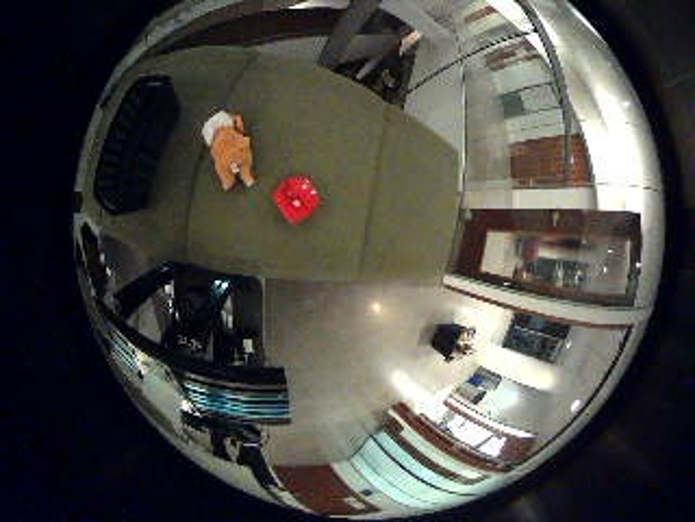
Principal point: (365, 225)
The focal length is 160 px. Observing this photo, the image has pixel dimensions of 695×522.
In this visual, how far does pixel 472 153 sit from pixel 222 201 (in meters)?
2.427

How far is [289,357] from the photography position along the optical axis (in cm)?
82.0

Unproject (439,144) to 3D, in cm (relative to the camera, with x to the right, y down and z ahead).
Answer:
(39.0, -41.0, 77.1)

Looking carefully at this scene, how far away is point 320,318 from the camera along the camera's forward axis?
937 mm

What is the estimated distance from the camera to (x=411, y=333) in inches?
53.69

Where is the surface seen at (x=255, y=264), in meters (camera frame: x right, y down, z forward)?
(-0.319, 0.123, 0.392)

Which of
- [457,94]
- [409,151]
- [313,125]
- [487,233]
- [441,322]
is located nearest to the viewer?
[313,125]

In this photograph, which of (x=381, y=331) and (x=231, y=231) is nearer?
(x=231, y=231)

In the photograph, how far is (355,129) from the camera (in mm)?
526

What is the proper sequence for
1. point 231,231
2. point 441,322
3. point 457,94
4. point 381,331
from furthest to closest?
point 457,94 > point 441,322 > point 381,331 > point 231,231

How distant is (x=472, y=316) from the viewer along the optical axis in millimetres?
2083

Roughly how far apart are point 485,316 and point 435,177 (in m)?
3.266

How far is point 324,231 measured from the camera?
19.38 inches

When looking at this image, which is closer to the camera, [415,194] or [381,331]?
[415,194]

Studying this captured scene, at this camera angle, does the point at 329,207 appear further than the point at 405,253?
No

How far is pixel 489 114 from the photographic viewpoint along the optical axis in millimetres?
1575

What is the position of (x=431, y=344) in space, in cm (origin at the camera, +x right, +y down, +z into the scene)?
(76.8, 148.5, 155.1)

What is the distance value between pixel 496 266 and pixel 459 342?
2.908ft

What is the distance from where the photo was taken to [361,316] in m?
1.088

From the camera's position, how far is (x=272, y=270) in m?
0.418

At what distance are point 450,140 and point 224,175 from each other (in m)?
2.640

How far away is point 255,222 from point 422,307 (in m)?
1.583

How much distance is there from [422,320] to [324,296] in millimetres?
1101
